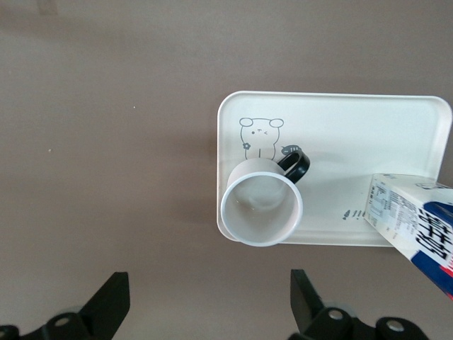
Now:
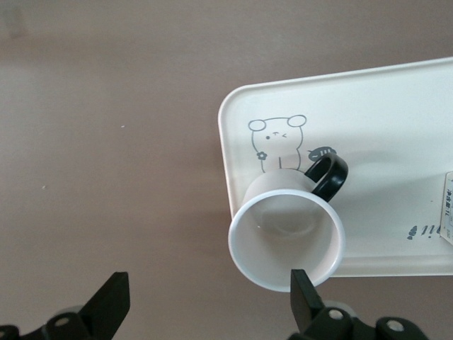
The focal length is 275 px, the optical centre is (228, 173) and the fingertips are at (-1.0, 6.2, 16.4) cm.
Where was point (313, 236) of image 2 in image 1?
[279, 210]
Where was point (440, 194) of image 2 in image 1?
[367, 188]
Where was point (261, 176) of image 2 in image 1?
[245, 161]
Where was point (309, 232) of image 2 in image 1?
[276, 207]
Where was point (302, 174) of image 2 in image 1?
[276, 163]
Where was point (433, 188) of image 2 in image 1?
[363, 184]
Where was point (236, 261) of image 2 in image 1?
[220, 225]
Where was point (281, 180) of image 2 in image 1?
[262, 165]
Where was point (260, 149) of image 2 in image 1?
[245, 140]
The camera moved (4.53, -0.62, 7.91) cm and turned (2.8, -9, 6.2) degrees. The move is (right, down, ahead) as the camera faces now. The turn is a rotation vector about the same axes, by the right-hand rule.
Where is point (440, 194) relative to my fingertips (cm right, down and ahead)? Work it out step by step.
Same point in image 1: (367, 188)
Lens distortion: small, but the point shifts too little to triangulate reliably
Depth: about 27.9 cm
Right of the camera: about 21.8 cm
Down from the camera: about 2.2 cm
Offset = (right, down, depth) - fingertips = (21.8, 2.2, 27.9) - (-1.0, 6.2, 16.4) = (22.8, -4.0, 11.5) cm
Between the fingers? no
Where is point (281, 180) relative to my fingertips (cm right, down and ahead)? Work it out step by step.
Same point in image 1: (262, 165)
Lens distortion: small
With the camera's turn undone = (262, 165) rotated by (-2.8, 9, -6.2) degrees = (307, 172)
Disparity in x = 307 - 281 = 26 px
Pixels from centre = 307 - 228 = 79 px
Depth = (focal length * move right - pixels from centre * move ahead) / disparity = (275 * 4.53 - 79 * 7.91) / 26 = (1245.75 - 624.89) / 26 = 620.86 / 26 = 23.9 cm
Right of the camera = (x - centre x) * depth / focal length = (281 - 228) * 23.9 / 275 = 4.6 cm
Down from the camera = (y - centre y) * depth / focal length = (180 - 173) * 23.9 / 275 = 0.6 cm
Offset = (right, down, depth) - fingertips = (4.6, 0.6, 23.9) - (-1.0, 6.2, 16.4) = (5.6, -5.6, 7.5) cm
Between the fingers? no
